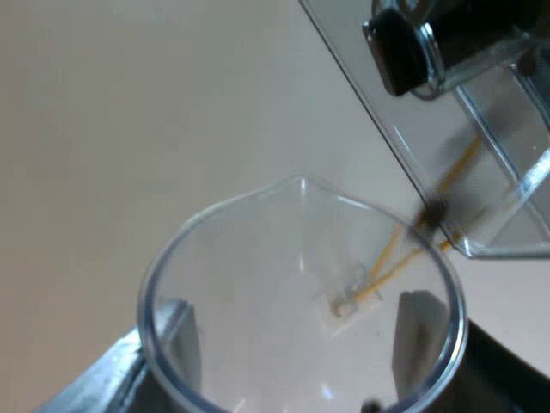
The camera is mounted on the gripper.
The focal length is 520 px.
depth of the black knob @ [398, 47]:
14.3 cm
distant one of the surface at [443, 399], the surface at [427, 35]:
The surface at [427, 35]
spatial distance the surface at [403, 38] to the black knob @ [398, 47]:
0.3 cm
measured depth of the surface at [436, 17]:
12.8 cm
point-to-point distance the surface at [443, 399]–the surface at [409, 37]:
9.2 cm
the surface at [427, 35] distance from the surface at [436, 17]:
0.6 cm
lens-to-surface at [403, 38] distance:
14.0 cm
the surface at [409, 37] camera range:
13.8 cm
